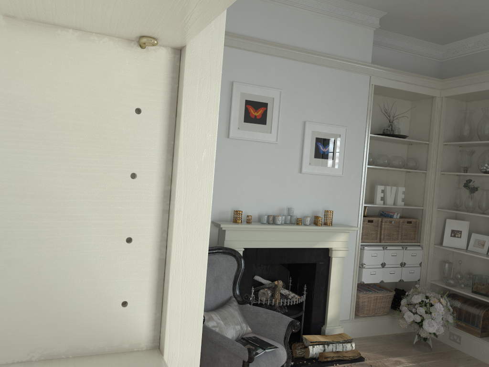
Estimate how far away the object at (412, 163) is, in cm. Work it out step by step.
Edge pixels: (405, 164), (419, 164)
Real size ≈ 15.8 cm
Size in the image = 419 - 405 = 14 px
Focal length ≈ 420 px
Distance = focal length × real size / size in the image = 420 × 15.8 / 14 = 474.0 cm
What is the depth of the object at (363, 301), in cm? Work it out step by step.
Edge pixels: (364, 285), (360, 315)
Real size ≈ 34.0 cm
Size in the image = √((364 - 360)² + (315 - 285)²) = 30 px
Distance = focal length × real size / size in the image = 420 × 34.0 / 30 = 476.0 cm
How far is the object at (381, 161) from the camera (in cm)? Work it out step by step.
Edge pixels: (374, 161), (390, 161)
Real size ≈ 17.3 cm
Size in the image = 390 - 374 = 16 px
Distance = focal length × real size / size in the image = 420 × 17.3 / 16 = 454.1 cm
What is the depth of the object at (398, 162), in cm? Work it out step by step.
Edge pixels: (389, 162), (405, 162)
Real size ≈ 17.3 cm
Size in the image = 405 - 389 = 16 px
Distance = focal length × real size / size in the image = 420 × 17.3 / 16 = 454.1 cm
